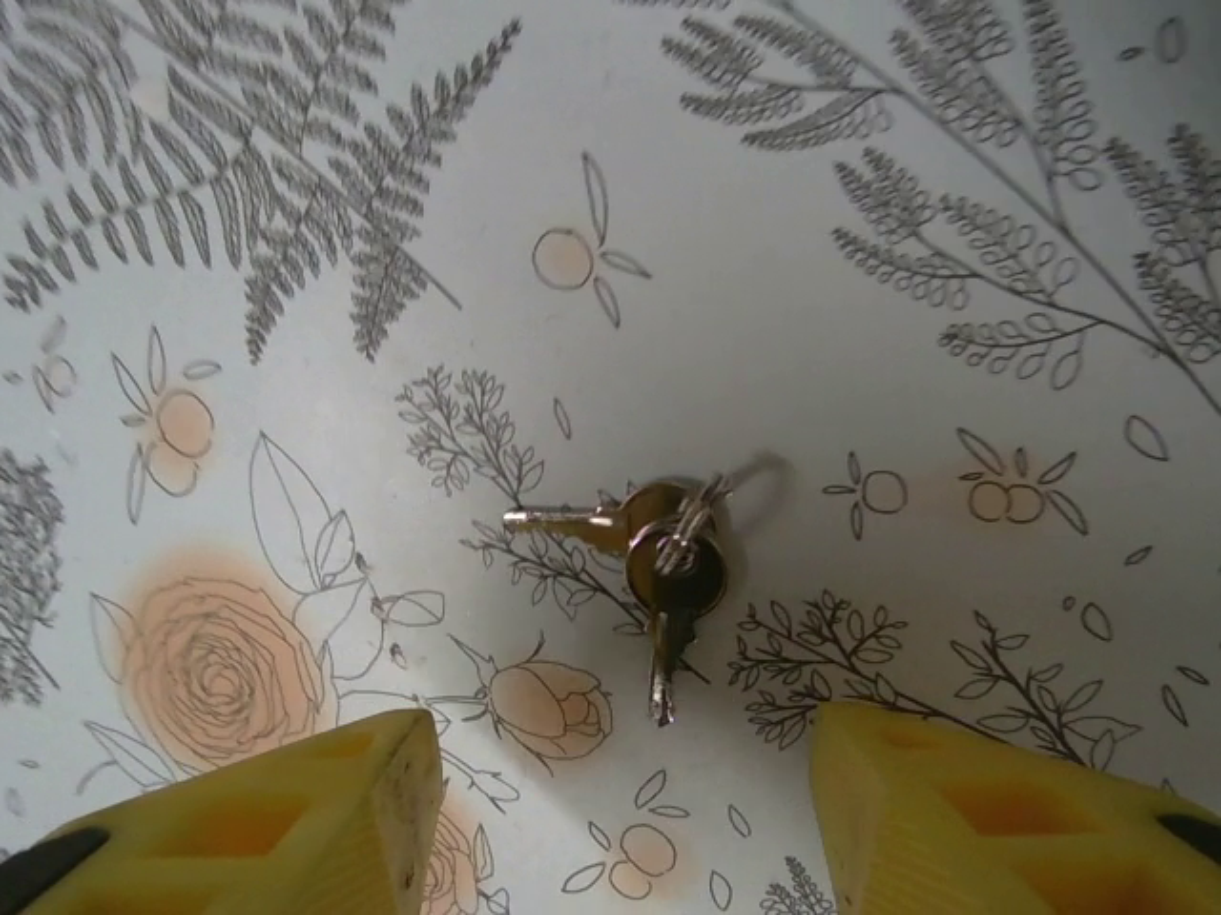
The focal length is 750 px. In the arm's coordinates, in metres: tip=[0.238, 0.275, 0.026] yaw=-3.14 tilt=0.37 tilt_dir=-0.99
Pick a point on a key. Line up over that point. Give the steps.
Key: pixel (676, 599)
Spot straight below the gripper: (644, 692)
Gap right in the picture ≈ 0.005 m
Gap up in the picture ≈ 0.015 m
Picture right, in the arm's axes = (cos(yaw), sin(yaw)) = (cos(-3.14), sin(-3.14)) = (-1.000, -0.002)
Picture up, in the arm's axes = (-sin(yaw), cos(yaw)) = (0.002, -1.000)
Move = gap right × picture right + gap up × picture up = 0.005 × (-1.000, -0.002) + 0.015 × (0.002, -1.000) = (-0.005, -0.015) m
Target = tip + move = (0.238, 0.275) + (-0.005, -0.015) = (0.233, 0.260) m
Distance to move = √((-0.005)² + (-0.015)²) = 0.016 m
Already lined up (within 0.02 m)? 0.016 < 0.02, so yes
